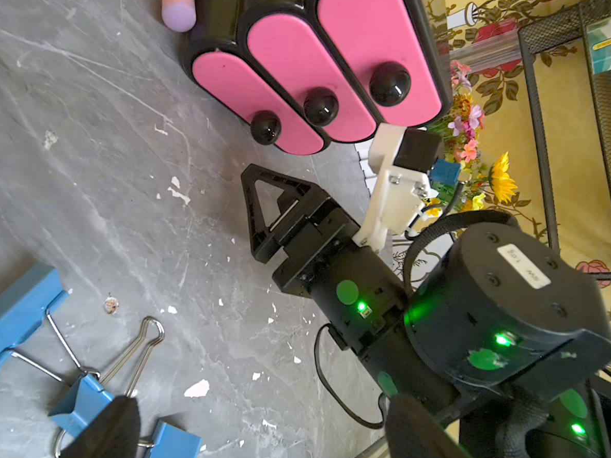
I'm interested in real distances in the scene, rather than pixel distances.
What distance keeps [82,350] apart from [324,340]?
1.070ft

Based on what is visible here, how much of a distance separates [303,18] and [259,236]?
0.147m

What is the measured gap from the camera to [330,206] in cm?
24.3

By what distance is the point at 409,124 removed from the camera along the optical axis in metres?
0.350

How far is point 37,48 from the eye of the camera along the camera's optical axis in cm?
18.4

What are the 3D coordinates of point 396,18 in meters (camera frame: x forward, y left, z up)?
(0.238, -0.059, 0.131)

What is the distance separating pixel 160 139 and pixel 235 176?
0.300 feet

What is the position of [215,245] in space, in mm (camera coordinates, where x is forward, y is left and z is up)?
(304, 82, -14)

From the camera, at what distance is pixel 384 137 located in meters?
0.260

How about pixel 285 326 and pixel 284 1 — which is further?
pixel 285 326

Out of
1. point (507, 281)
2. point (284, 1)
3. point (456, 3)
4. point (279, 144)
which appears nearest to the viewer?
point (507, 281)

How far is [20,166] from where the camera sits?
0.563ft

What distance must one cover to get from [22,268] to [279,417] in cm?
28.7

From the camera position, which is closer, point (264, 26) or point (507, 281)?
point (507, 281)

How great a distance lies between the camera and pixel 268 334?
363 mm

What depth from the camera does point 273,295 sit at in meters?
0.379

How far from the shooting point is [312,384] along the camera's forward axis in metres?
0.435

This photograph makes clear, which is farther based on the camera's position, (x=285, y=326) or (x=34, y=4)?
(x=285, y=326)

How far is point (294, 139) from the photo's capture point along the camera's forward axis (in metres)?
0.377

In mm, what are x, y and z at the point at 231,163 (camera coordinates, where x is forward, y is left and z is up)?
(333, 74, 61)

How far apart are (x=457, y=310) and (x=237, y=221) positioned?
0.214 meters

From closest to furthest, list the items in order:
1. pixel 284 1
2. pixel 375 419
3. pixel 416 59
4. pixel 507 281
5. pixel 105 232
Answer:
pixel 507 281, pixel 105 232, pixel 284 1, pixel 416 59, pixel 375 419
